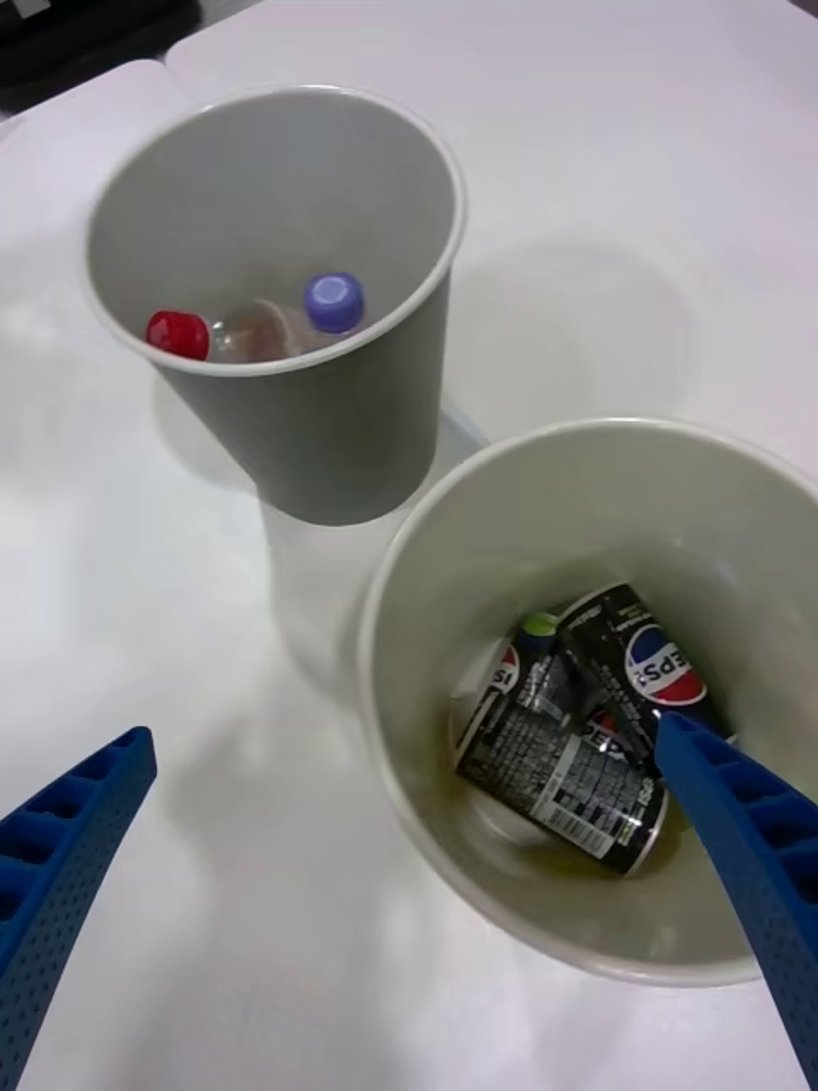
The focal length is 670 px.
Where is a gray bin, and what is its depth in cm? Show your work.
Position in the image: (343, 444)
Edges: (177, 125), (437, 419)
Apparent size = √((437 − 177)² + (419 − 125)²) = 392 px
True size ≈ 23.6 cm
Distance = focal length × true size ÷ apparent size = 670 × 23.6 ÷ 392 = 40.3 cm
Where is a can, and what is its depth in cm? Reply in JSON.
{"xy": [597, 727], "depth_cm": 39.3}
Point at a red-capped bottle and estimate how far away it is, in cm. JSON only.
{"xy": [174, 331], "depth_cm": 37.2}
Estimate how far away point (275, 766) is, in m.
0.461
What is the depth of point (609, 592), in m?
0.389
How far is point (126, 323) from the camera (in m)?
0.355
